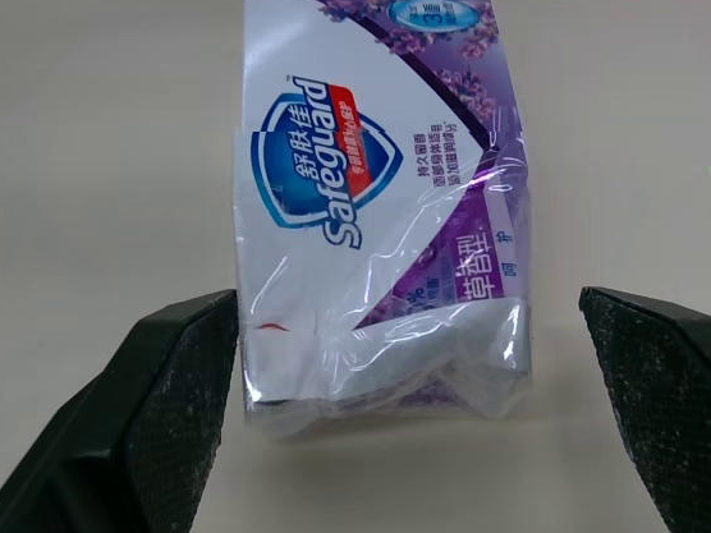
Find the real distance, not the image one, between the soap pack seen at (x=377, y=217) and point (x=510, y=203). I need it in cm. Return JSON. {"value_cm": 2.7}
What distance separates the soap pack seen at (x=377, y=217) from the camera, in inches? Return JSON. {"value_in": 3.9}
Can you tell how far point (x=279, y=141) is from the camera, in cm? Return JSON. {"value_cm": 10.2}
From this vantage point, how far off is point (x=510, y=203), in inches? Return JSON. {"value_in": 3.9}
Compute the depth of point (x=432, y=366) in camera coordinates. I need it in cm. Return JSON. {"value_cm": 8.9}
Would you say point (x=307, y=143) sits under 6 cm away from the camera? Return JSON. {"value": false}
